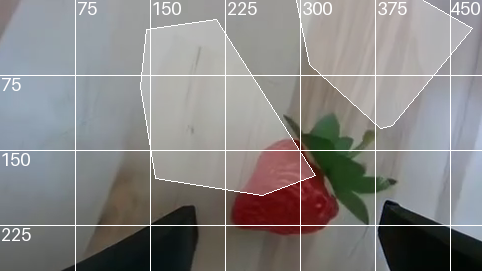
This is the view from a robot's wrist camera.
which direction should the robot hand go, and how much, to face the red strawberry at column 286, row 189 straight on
0.1 centimeters right / 0.9 centimeters up
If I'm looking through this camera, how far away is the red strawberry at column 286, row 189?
approximately 11.1 centimeters
